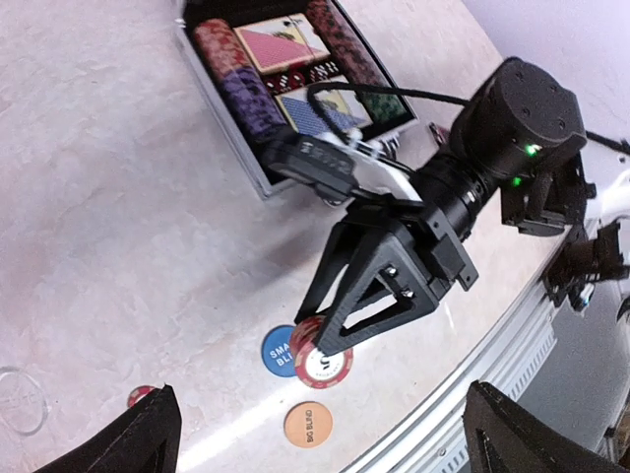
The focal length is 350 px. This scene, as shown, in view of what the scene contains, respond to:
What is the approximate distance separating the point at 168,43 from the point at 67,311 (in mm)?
290

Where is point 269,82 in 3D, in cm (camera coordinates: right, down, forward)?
(-4.8, -15.7, 32.8)

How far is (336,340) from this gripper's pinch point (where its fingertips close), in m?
0.11

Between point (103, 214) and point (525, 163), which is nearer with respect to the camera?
point (525, 163)

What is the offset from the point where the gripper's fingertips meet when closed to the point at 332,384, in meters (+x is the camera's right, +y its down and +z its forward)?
(0.009, 0.047, 0.122)

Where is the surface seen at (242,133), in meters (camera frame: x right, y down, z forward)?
(-0.067, -0.094, 0.303)

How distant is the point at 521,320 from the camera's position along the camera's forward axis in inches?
17.06

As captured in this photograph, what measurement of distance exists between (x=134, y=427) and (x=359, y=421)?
1.003 feet

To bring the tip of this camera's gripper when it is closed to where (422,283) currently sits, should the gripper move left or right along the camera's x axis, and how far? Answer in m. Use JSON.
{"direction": "right", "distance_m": 0.062}

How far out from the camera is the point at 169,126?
1.002 ft

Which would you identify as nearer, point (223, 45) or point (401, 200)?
point (401, 200)

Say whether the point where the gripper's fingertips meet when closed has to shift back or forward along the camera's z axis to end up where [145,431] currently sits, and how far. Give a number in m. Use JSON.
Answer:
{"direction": "back", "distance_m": 0.022}

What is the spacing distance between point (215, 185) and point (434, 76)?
1.163 ft

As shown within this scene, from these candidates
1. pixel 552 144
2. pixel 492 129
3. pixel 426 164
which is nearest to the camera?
pixel 552 144

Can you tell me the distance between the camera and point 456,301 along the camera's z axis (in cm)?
39.4

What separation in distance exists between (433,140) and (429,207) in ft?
0.92

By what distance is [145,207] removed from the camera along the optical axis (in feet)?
0.94

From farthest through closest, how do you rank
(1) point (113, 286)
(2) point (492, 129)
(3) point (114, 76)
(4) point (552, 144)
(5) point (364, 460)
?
(5) point (364, 460) > (3) point (114, 76) > (1) point (113, 286) > (2) point (492, 129) > (4) point (552, 144)

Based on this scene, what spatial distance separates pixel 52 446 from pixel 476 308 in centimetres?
49.5

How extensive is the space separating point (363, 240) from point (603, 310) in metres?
0.69

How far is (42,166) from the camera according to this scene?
252mm

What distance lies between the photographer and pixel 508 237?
1.475 ft

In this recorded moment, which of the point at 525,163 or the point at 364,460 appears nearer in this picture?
the point at 525,163

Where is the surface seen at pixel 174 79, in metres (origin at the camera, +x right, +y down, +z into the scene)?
(-0.146, -0.162, 0.313)

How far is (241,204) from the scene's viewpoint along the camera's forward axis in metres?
0.32

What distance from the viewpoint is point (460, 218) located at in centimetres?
22.2

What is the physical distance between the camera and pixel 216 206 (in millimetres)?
310
